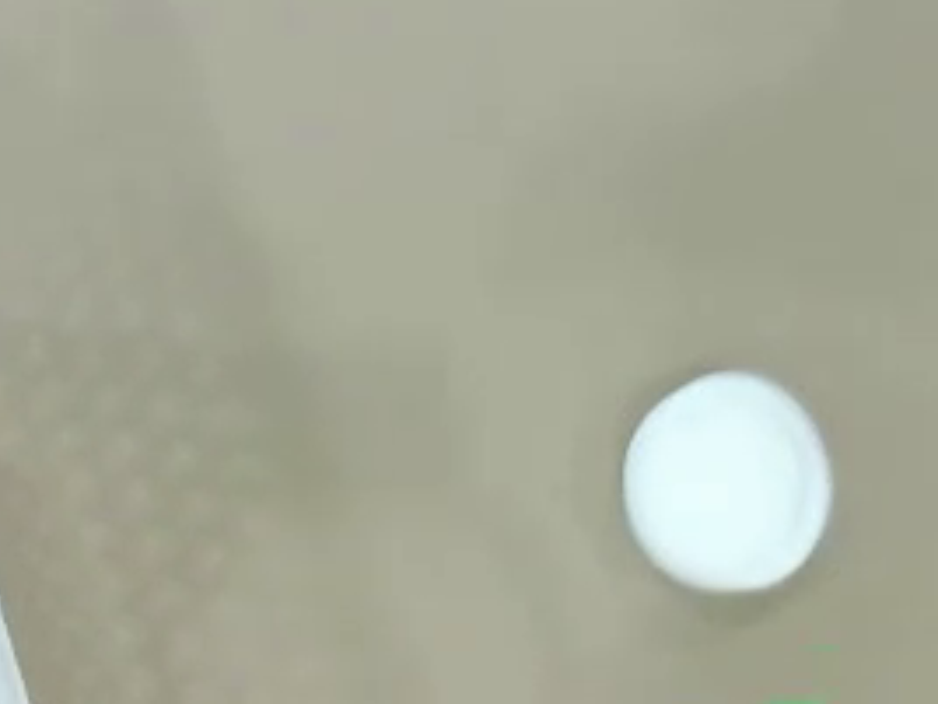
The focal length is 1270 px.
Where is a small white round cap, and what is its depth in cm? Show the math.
Location: (733, 481)
Endpoints: (726, 373), (726, 593)
Apparent size = 593 - 373 = 220 px
Real size ≈ 5.6 cm
Distance = focal length × real size / apparent size = 1270 × 5.6 / 220 = 32.3 cm
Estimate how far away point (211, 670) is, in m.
0.288
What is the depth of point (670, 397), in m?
0.321
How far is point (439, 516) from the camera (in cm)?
30.5
